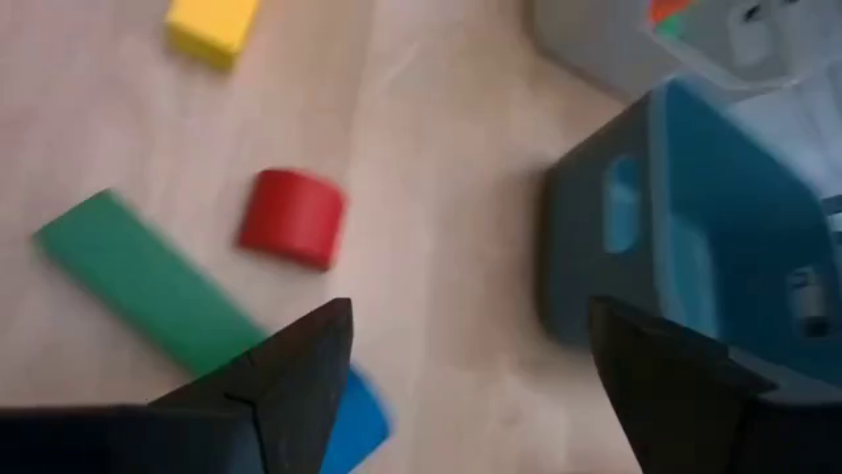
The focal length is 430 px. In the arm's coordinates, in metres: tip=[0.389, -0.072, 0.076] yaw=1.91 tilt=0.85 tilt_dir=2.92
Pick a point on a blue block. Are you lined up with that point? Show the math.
Blue block: pixel (358, 420)
Where the gripper would land, going straight down: (348, 336)
Error right in the image ≈ -0.001 m
Error up in the image ≈ -0.030 m
Image right, in the arm's axes = (cos(yaw), sin(yaw)) = (cos(1.91), sin(1.91)) = (-0.333, 0.943)
Image up, in the arm's axes = (-sin(yaw), cos(yaw)) = (-0.943, -0.333)
Move = error right * image right + error up * image up = -0.001 * (-0.333, 0.943) + (-0.030) * (-0.943, -0.333) = (0.029, 0.009) m
Goal = tip + move = (0.389, -0.072) + (0.029, 0.009) = (0.418, -0.063) m
Length of the move = sqrt(0.029^2 + 0.009^2) = 0.030 m
Lined up (within 0.02 m)? 0.030 >= 0.02, so no
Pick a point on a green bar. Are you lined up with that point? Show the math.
Green bar: pixel (146, 282)
Where the gripper would land, going straight down: (348, 336)
Error right in the image ≈ -0.073 m
Error up in the image ≈ 0.011 m
Image right, in the arm's axes = (cos(yaw), sin(yaw)) = (cos(1.91), sin(1.91)) = (-0.333, 0.943)
Image up, in the arm's axes = (-sin(yaw), cos(yaw)) = (-0.943, -0.333)
Move = error right * image right + error up * image up = -0.073 * (-0.333, 0.943) + 0.011 * (-0.943, -0.333) = (0.014, -0.073) m
Goal = tip + move = (0.389, -0.072) + (0.014, -0.073) = (0.403, -0.145) m
Length of the move = sqrt(0.014^2 + (-0.073)^2) = 0.074 m
Lined up (within 0.02 m)? 0.074 >= 0.02, so no
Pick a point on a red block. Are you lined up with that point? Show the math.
Red block: pixel (292, 217)
Where the gripper would land, going straight down: (348, 336)
Error right in the image ≈ -0.032 m
Error up in the image ≈ 0.038 m
Image right, in the arm's axes = (cos(yaw), sin(yaw)) = (cos(1.91), sin(1.91)) = (-0.333, 0.943)
Image up, in the arm's axes = (-sin(yaw), cos(yaw)) = (-0.943, -0.333)
Move = error right * image right + error up * image up = -0.032 * (-0.333, 0.943) + 0.038 * (-0.943, -0.333) = (-0.025, -0.043) m
Goal = tip + move = (0.389, -0.072) + (-0.025, -0.043) = (0.364, -0.115) m
Length of the move = sqrt((-0.025)^2 + (-0.043)^2) = 0.050 m
Lined up (within 0.02 m)? 0.050 >= 0.02, so no
